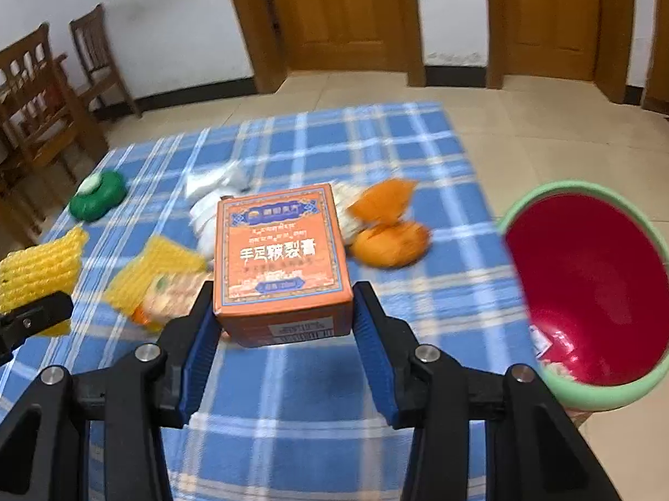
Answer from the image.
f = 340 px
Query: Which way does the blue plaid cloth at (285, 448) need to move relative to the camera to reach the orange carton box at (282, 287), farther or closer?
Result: closer
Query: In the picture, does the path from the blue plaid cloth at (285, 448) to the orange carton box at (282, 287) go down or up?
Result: up
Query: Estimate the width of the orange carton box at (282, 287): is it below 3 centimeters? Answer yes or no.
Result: no
